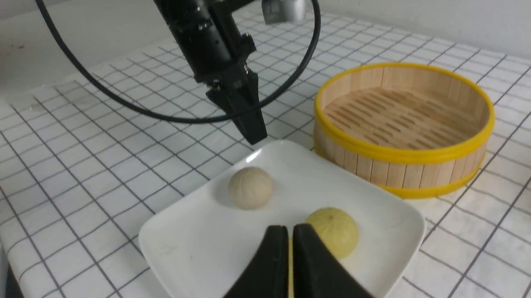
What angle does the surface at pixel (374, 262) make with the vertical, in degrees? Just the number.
85
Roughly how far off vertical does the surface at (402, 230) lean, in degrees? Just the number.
57
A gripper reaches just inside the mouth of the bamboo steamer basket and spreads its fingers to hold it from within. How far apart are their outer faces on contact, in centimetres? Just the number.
20.8
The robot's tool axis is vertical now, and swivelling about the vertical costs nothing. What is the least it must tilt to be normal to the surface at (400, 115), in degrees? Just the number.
1
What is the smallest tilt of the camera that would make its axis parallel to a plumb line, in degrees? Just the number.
53
